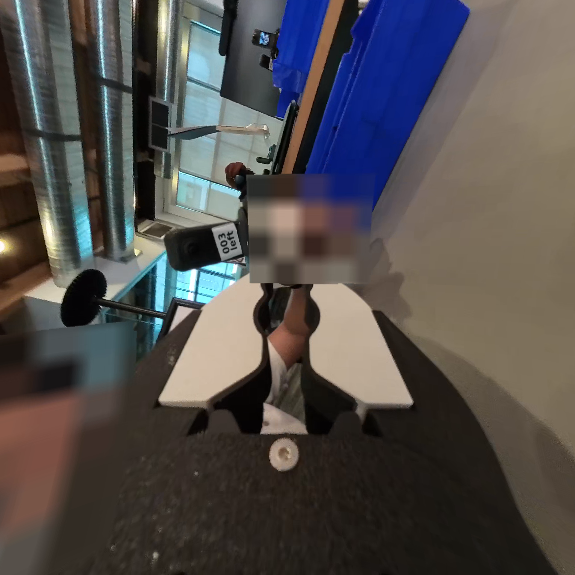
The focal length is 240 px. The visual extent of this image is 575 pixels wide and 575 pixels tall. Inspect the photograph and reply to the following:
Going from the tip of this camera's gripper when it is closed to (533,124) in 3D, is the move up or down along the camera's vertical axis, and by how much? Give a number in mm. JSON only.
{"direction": "up", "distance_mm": 109}

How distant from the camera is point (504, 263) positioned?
0.169 metres

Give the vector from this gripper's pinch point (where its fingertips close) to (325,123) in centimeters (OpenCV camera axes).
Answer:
(7.8, -32.2, 34.6)

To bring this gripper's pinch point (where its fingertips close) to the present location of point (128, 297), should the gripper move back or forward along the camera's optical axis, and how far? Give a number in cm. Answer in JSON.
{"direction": "forward", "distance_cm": 385.6}

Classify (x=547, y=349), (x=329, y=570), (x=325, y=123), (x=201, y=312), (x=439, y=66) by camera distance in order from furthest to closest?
1. (x=325, y=123)
2. (x=439, y=66)
3. (x=547, y=349)
4. (x=201, y=312)
5. (x=329, y=570)

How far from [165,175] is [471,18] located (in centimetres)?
485.2

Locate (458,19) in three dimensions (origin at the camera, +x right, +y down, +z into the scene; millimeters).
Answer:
(199, -311, 280)

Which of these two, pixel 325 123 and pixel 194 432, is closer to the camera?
pixel 194 432

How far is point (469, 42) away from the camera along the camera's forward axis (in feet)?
0.878

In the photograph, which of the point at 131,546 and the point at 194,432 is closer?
the point at 131,546

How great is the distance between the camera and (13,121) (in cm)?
227.0

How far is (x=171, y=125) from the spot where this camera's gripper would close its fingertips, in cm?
479.3

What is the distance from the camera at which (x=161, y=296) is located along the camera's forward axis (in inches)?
183.91

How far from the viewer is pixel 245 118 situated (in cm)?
436.4

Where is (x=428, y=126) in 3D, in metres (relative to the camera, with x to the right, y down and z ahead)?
(0.177, -0.202, 0.302)

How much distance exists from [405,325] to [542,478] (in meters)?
0.141

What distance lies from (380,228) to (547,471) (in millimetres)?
295

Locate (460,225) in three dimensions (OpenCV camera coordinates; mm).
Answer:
(154, -55, 215)

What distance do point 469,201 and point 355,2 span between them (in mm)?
705

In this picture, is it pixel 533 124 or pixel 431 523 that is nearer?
pixel 431 523

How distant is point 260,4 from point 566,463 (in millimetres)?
4303

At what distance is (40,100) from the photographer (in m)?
1.961

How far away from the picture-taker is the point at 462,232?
211 millimetres

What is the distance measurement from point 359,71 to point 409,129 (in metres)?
0.103

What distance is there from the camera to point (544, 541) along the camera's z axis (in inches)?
4.59

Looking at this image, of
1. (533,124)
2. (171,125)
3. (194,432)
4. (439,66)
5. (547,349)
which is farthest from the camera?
(171,125)

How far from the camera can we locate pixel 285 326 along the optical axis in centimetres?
53.7
